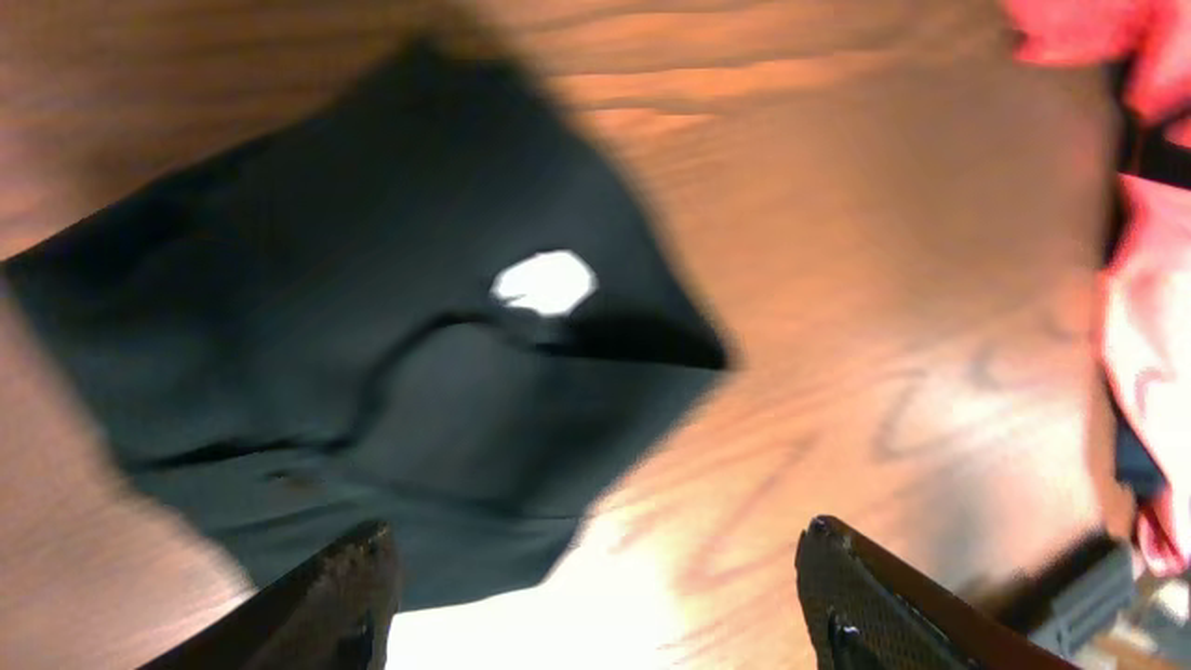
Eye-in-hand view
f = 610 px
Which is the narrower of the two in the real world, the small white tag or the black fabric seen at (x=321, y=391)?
small white tag
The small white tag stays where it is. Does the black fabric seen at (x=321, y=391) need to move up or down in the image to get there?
up
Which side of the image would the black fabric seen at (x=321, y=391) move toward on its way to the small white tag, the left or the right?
right
